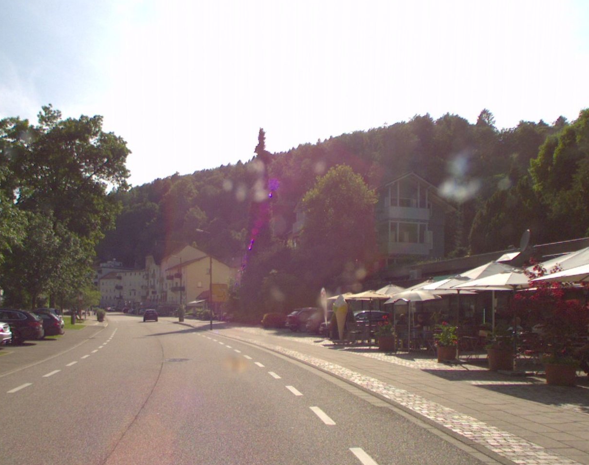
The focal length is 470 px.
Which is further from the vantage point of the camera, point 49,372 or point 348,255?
point 348,255

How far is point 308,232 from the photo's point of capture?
4125 cm

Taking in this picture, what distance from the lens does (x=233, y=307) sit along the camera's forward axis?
5443cm

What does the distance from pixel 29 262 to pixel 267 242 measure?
34092mm

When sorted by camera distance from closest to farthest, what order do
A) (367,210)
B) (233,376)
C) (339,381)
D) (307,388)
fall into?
(307,388)
(339,381)
(233,376)
(367,210)

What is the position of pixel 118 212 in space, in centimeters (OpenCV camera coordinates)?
(-1730, -199, 4428)

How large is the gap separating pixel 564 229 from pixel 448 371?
2987 centimetres

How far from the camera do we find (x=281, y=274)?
134ft

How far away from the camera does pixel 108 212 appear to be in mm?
40296

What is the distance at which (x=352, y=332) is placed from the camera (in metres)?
20.7

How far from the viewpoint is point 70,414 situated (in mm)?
5953

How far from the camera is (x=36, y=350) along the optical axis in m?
15.8

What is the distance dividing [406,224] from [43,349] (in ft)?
119

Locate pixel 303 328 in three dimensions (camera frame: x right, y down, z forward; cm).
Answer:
(47, 613, 2985)

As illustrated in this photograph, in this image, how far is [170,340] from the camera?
21785 mm

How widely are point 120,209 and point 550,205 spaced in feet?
116

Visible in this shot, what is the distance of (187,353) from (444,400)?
381 inches

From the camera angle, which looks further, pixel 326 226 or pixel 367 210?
pixel 367 210

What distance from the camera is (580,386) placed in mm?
9412

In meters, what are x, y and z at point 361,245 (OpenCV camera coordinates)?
(5.38, 1.21, 40.85)

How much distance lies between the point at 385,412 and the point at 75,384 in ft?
19.8

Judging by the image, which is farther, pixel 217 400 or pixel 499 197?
pixel 499 197

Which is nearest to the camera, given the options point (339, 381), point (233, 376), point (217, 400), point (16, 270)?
point (217, 400)
